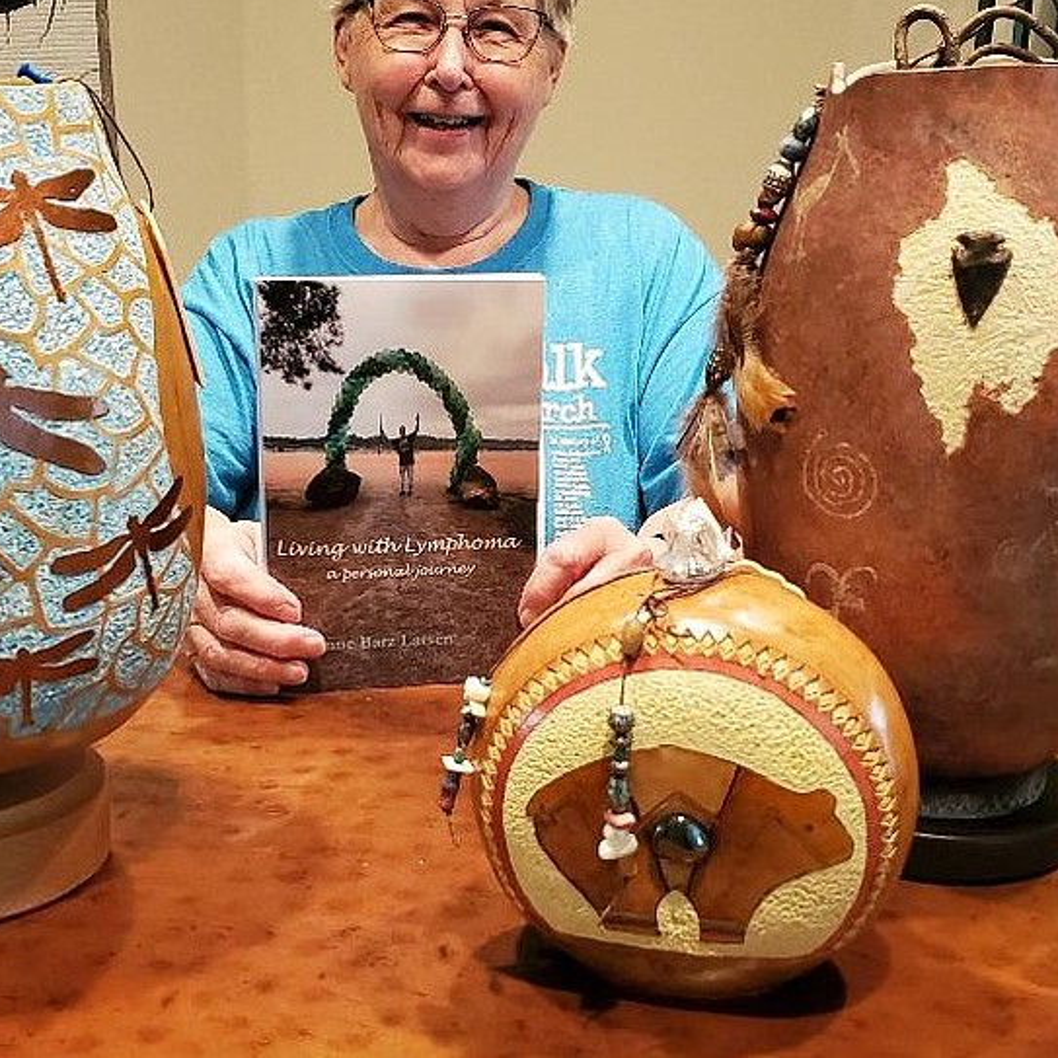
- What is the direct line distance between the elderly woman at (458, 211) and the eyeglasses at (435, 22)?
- Approx. 0.15m
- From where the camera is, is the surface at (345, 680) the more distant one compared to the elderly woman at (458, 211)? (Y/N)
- N
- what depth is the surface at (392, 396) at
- Approx. 1.32m
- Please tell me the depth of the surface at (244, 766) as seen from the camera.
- Approx. 1.24m
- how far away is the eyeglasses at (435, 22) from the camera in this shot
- Approx. 1.59m
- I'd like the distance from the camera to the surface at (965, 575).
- Approx. 1.08m
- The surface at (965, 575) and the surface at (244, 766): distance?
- Approx. 0.41m
